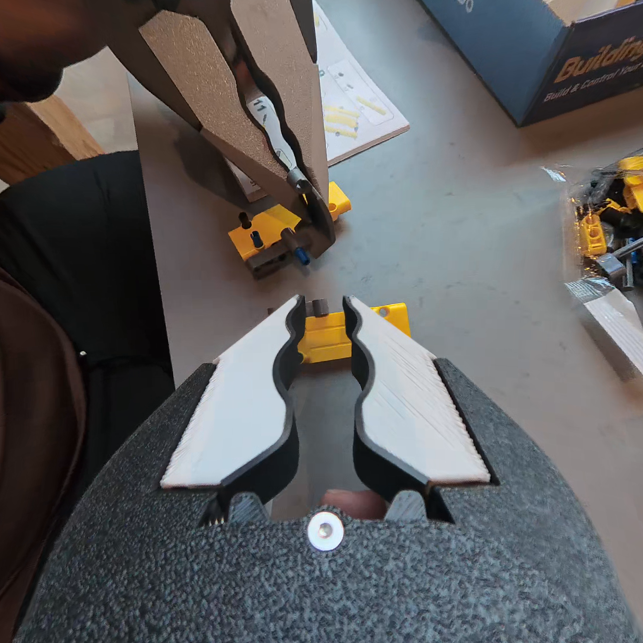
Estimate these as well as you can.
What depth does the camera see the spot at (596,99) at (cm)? 21.9 cm
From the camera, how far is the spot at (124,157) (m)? 0.383 m
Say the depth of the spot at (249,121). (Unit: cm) 14.7 cm
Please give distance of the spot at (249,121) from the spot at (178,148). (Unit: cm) 11.5 cm
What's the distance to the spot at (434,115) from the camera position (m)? 0.228 m
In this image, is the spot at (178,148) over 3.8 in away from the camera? yes
